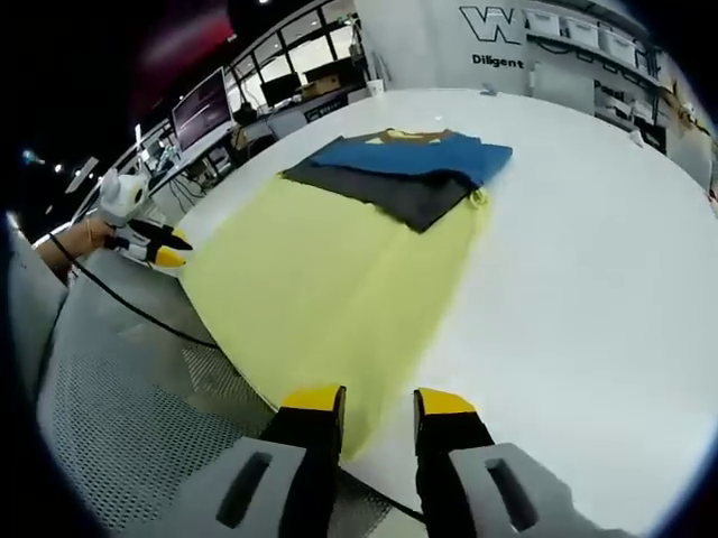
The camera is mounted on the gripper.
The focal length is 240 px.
How much distance separates the camera from the surface at x=451, y=470? Use a full sentence.
The z-distance from the camera to the surface at x=451, y=470 is 0.05 metres.

What's the distance to the surface at x=270, y=447 from the camera position? Use a full sentence.
The distance between the camera and the surface at x=270, y=447 comes out to 0.05 metres.

i need the depth for the surface at x=238, y=456
Use a full sentence.
The depth at the surface at x=238, y=456 is 0.04 metres.

